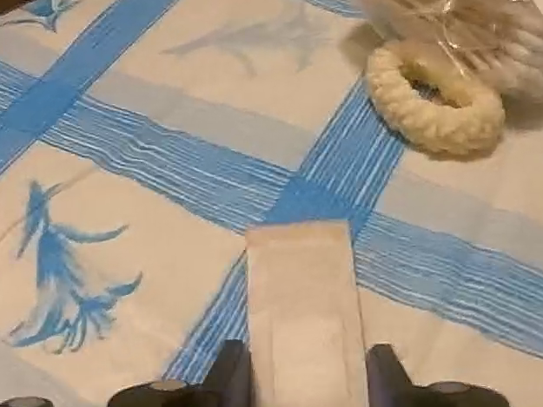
[request] If the camera wanted to lean toward the cream knitted scrunchie, which way would it lean, right or left?
[reply] Right
[request] For a person standing where the camera is and facing the same way, which hand, right or left, is nearer to the cream knitted scrunchie?
[reply] Right
